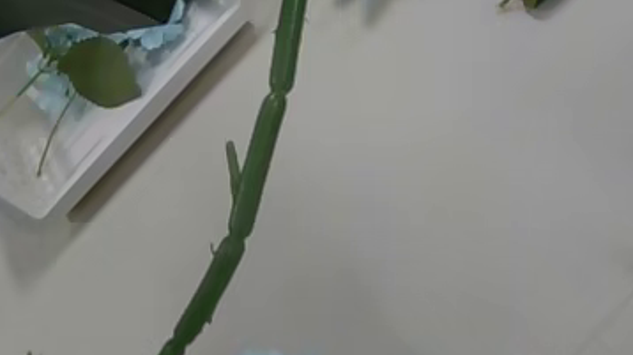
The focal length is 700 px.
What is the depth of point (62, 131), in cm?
89.4
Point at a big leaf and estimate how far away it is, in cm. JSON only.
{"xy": [99, 71], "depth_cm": 83.3}
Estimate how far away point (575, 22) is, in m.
0.513
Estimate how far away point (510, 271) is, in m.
0.453
